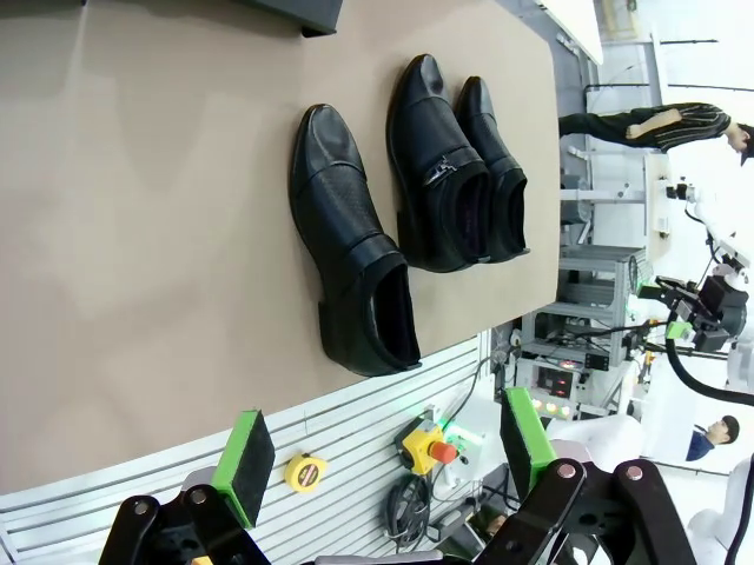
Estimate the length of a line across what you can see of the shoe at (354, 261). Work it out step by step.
True size: about 26.7 cm
Endpoints: (318, 105), (381, 374)
Size in pixels = sqrt((381 - 318)^2 + (374 - 105)^2) = 276 px
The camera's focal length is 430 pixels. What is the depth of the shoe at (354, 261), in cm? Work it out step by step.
Depth = focal length * true size / size in pixels = 430 * 26.7 / 276 = 41.6 cm
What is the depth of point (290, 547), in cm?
62.3
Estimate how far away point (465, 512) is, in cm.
95.6
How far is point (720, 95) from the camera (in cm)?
236.3
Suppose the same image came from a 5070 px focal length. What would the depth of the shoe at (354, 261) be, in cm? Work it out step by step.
Depth = focal length * true size / size in pixels = 5070 * 26.7 / 276 = 490.5 cm
